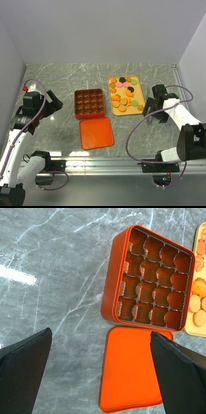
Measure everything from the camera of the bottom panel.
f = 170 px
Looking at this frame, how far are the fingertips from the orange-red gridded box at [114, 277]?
194 millimetres
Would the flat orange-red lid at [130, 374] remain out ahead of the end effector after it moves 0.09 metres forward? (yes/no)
no
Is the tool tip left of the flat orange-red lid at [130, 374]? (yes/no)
yes
